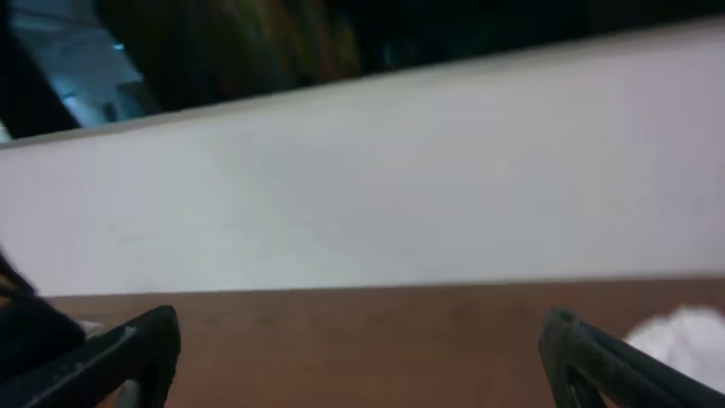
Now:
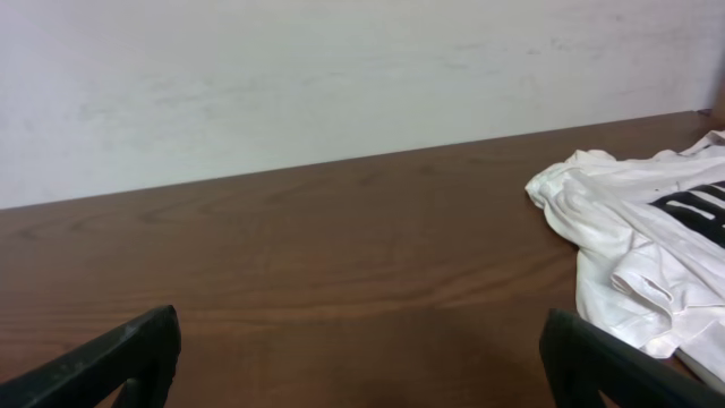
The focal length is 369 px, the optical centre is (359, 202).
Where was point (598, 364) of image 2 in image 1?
on the gripper
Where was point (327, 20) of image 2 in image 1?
[433, 171]
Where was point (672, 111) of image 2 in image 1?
out of view
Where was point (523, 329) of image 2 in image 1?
out of view
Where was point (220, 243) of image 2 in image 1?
[329, 359]
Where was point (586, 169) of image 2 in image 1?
[693, 335]
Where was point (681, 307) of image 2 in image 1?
out of view
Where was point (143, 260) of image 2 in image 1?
[266, 365]
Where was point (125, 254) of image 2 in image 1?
[251, 356]
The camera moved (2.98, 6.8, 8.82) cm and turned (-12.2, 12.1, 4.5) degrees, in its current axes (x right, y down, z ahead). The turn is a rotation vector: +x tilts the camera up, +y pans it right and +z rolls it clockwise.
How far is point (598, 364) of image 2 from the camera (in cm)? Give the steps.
Match in image 1: it moves with the camera, so can't triangulate
Depth by eye ~ 7.3 cm
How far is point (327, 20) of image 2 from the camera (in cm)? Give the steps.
Match in image 1: (433, 171)
Lens distortion: small
Without the rotation = (433, 171) rotated by (12.2, -12.1, -4.5) degrees = (349, 88)
Disparity in y = 88 - 20 = 68 px
Pixels from centre = 88 - 202 = -114 px
Depth = (focal length * move down - pixels from centre * move ahead) / disparity = (369 * 6.8 - (-114) * 8.82) / 68 = (2509.2 - (-1005.48)) / 68 = 3514.68 / 68 = 51.7 cm
